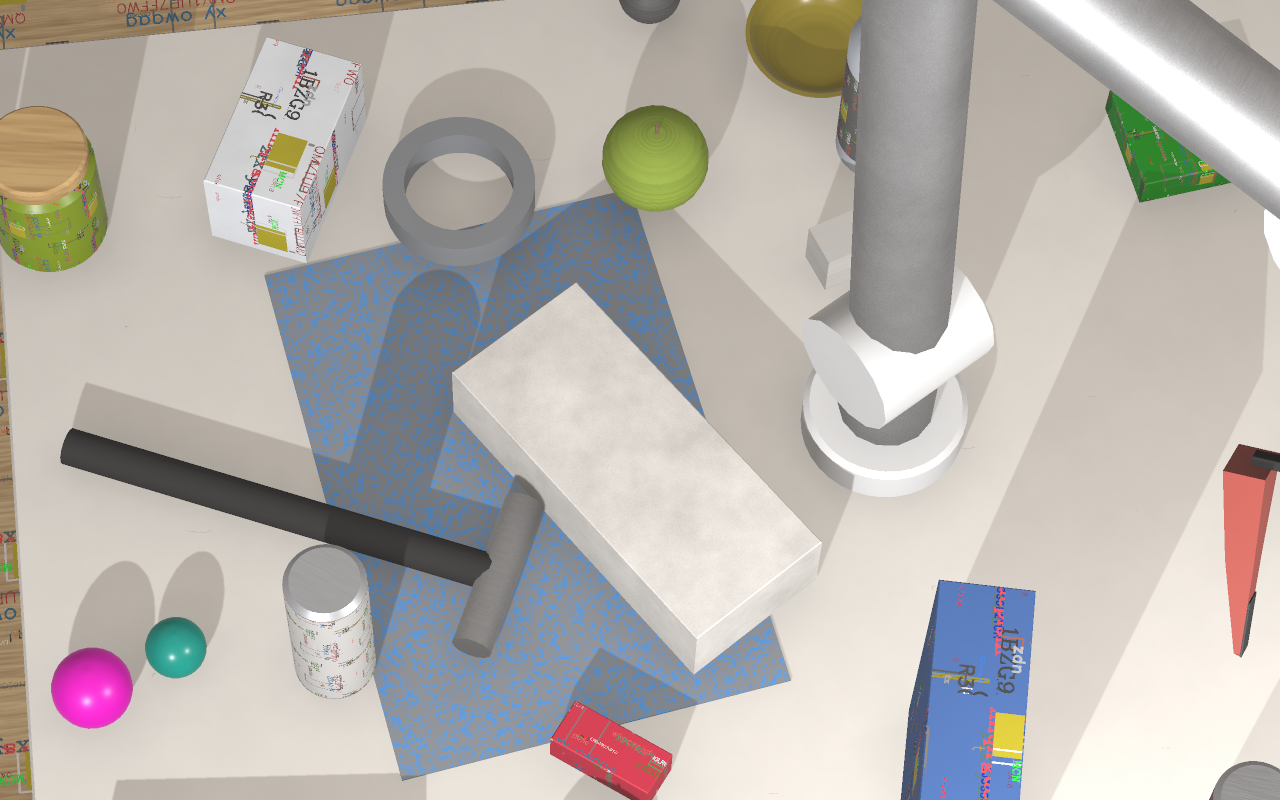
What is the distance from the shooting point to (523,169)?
8.450 feet

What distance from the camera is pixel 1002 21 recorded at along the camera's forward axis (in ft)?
8.758

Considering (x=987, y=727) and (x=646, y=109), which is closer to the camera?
(x=987, y=727)

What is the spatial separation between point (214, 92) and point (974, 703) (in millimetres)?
766

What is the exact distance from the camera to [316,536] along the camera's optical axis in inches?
96.68

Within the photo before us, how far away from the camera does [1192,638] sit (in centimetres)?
245.5

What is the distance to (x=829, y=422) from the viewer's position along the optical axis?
2.482m

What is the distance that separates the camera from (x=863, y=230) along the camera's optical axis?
2.264 metres

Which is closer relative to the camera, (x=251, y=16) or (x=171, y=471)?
(x=171, y=471)

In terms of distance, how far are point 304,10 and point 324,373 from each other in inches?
40.12

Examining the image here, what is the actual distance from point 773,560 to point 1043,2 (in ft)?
1.775

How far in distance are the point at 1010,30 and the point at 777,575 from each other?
1.621 ft

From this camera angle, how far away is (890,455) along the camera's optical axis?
8.110 feet

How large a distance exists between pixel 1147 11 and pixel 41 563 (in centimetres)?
87.6

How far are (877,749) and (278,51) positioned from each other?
632 millimetres

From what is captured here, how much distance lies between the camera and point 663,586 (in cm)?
239.6

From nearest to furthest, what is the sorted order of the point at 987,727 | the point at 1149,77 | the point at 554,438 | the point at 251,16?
the point at 1149,77 → the point at 987,727 → the point at 554,438 → the point at 251,16

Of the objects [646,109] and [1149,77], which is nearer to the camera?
[1149,77]

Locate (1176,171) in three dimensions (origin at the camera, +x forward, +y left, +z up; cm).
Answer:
(258.6, -37.3, 15.9)

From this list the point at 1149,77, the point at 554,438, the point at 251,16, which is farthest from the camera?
the point at 251,16

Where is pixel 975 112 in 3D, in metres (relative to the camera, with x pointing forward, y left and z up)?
(2.634, -0.238, 0.204)

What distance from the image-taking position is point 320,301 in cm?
255.3

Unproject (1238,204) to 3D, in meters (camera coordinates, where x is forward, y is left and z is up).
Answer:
(2.605, -0.419, 0.137)
